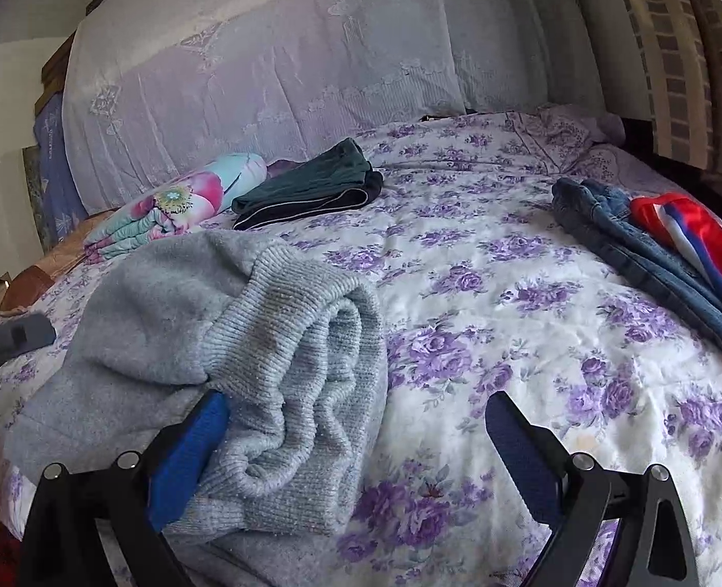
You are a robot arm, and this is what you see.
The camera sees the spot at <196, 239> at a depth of 14.3 cm.
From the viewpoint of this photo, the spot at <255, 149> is 87.0 cm away.
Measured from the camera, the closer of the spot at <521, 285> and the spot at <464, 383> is the spot at <464, 383>.
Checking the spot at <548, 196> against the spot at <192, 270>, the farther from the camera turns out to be the spot at <548, 196>.
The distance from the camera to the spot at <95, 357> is 11.8 cm.
